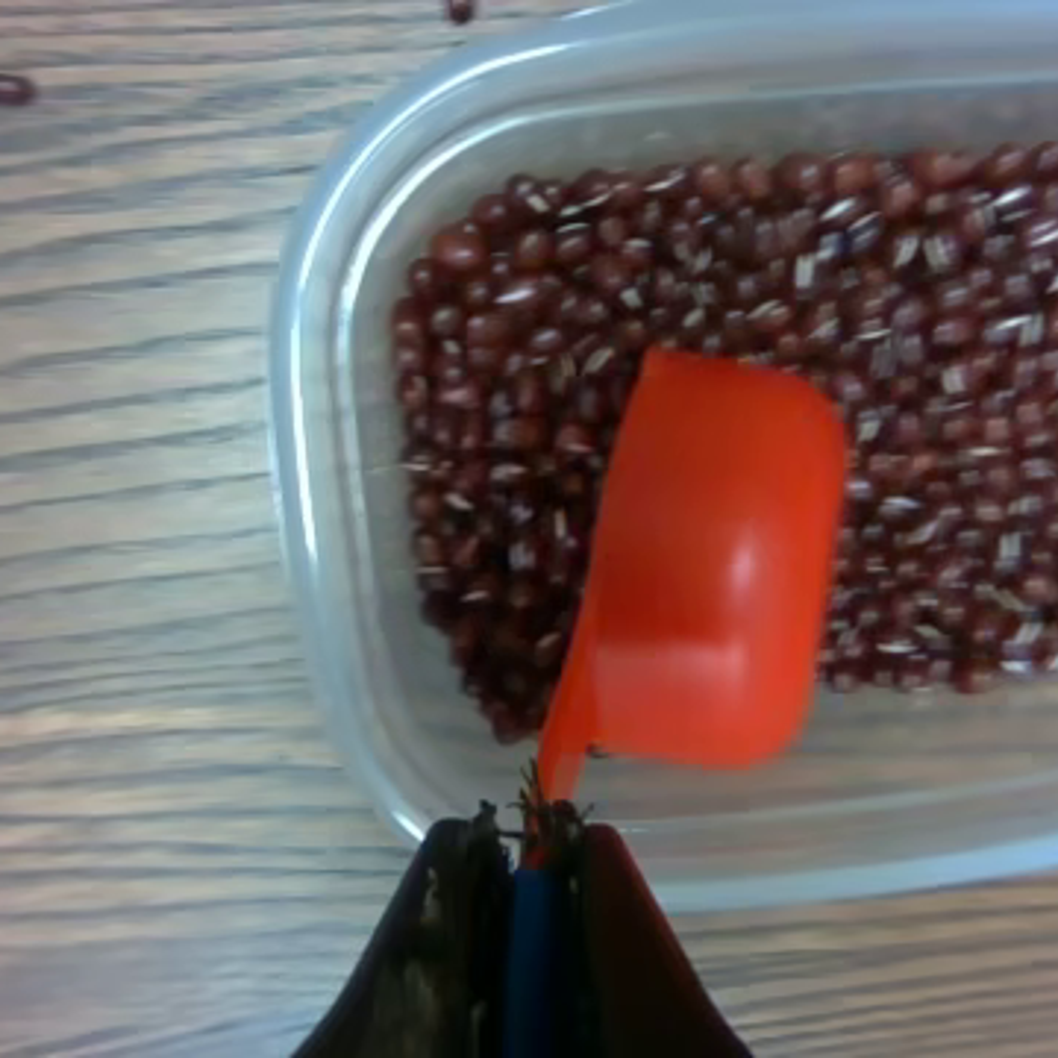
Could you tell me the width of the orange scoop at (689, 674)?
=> The span of the orange scoop at (689, 674) from edge to edge is 3.4cm.
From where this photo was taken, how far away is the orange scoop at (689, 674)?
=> Seen from the camera, the orange scoop at (689, 674) lies at a depth of 12.8cm.
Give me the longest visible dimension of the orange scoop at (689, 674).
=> The longest visible dimension of the orange scoop at (689, 674) is 5.8cm.
